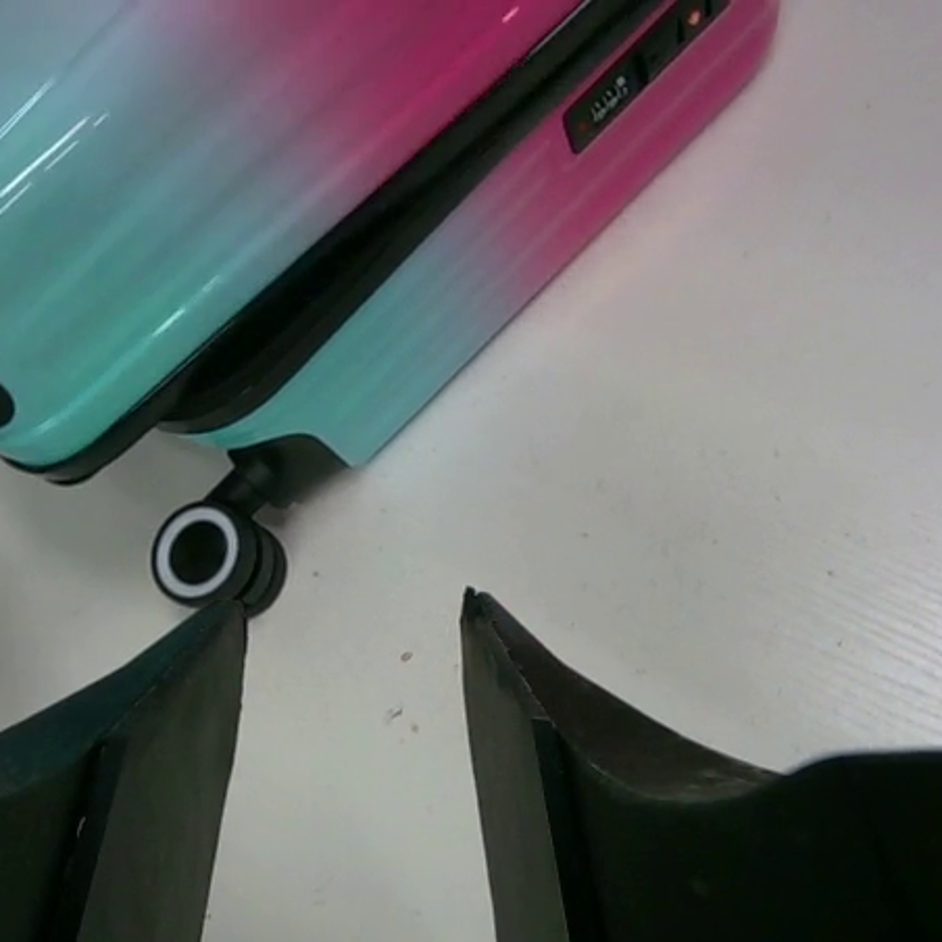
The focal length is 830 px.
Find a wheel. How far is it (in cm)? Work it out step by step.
Pixel: (213, 553)
Opposite edges: (153, 548), (287, 566)
Span in pixels = sqrt((287 - 153)^2 + (566 - 548)^2) = 135 px
Physical span: about 6.8 cm
Distance from the camera = focal length * physical span / span in pixels = 830 * 6.8 / 135 = 41.8 cm
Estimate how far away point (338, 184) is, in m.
0.306
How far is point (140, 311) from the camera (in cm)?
30.3
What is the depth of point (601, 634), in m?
0.354
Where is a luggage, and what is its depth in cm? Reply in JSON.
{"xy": [232, 224], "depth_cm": 29.7}
